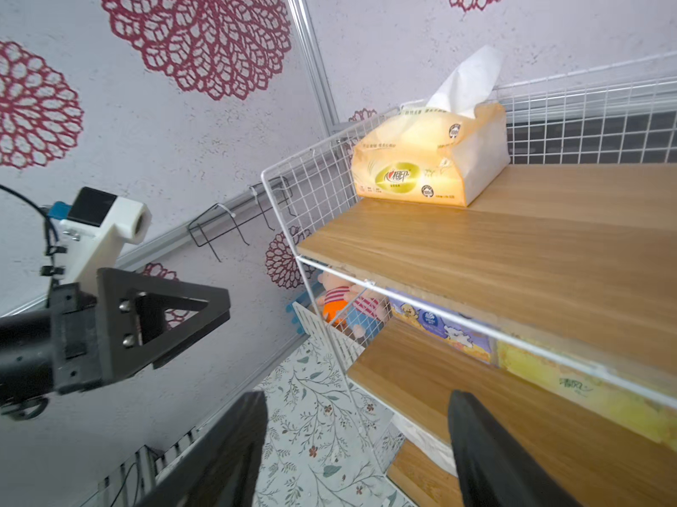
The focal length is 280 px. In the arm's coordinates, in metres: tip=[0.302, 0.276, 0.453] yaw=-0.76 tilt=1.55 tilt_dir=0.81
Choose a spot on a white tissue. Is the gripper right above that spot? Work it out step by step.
White tissue: at (465, 88)
Spot straight below the gripper: (376, 453)
Offset right in the picture: about 0.117 m
Offset up in the picture: about 0.228 m
Picture right, in the arm's axes = (cos(yaw), sin(yaw)) = (cos(-0.76), sin(-0.76)) = (0.725, -0.689)
Picture up, in the arm's axes = (-sin(yaw), cos(yaw)) = (0.689, 0.725)
Move = offset right * picture right + offset up * picture up = 0.117 * (0.725, -0.689) + 0.228 * (0.689, 0.725) = (0.242, 0.085) m
Goal = tip + move = (0.302, 0.276) + (0.242, 0.085) = (0.544, 0.361) m
Distance to move = sqrt(0.242^2 + 0.085^2) = 0.256 m
Lined up (within 0.02 m)? 0.256 >= 0.02, so no
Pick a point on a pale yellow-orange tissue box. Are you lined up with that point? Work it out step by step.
Pale yellow-orange tissue box: at (431, 157)
Spot straight below the gripper: (376, 453)
Offset right in the picture: about 0.070 m
Offset up in the picture: about 0.186 m
Picture right, in the arm's axes = (cos(yaw), sin(yaw)) = (cos(-0.76), sin(-0.76)) = (0.725, -0.689)
Picture up, in the arm's axes = (-sin(yaw), cos(yaw)) = (0.689, 0.725)
Move = offset right * picture right + offset up * picture up = 0.070 * (0.725, -0.689) + 0.186 * (0.689, 0.725) = (0.179, 0.087) m
Goal = tip + move = (0.302, 0.276) + (0.179, 0.087) = (0.481, 0.363) m
Distance to move = sqrt(0.179^2 + 0.087^2) = 0.199 m
Lined up (within 0.02 m)? 0.199 >= 0.02, so no
